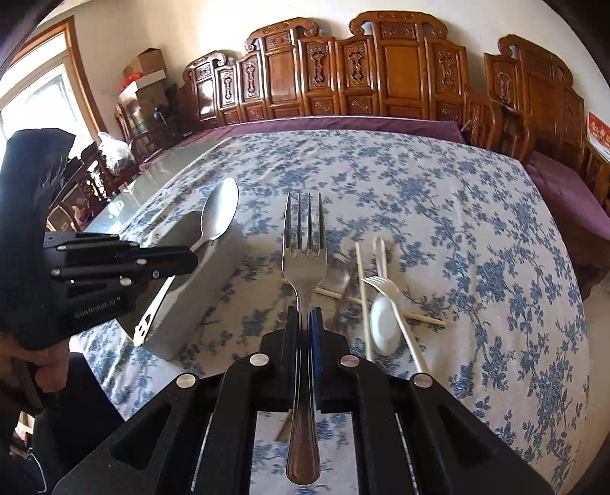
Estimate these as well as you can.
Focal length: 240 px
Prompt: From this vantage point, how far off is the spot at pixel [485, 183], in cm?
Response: 35.0

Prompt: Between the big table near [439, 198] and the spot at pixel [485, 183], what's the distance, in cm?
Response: 14.7

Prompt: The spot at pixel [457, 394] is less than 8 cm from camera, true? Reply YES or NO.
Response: NO

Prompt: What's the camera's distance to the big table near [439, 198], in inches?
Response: 13.4

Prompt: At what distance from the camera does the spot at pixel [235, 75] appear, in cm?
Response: 122.3

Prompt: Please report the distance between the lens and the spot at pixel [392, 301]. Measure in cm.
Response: 21.5

